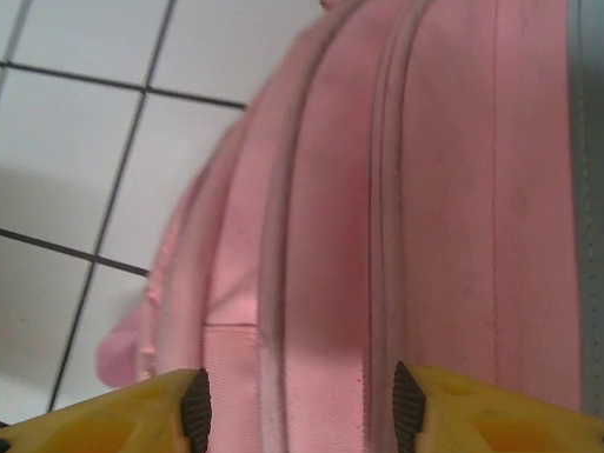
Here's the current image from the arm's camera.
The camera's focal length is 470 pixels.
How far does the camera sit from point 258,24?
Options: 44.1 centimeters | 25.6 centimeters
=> 25.6 centimeters
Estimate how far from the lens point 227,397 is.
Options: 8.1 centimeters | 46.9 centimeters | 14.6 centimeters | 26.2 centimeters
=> 14.6 centimeters
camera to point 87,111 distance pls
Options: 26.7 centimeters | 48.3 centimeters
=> 26.7 centimeters
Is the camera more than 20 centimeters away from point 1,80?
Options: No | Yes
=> Yes
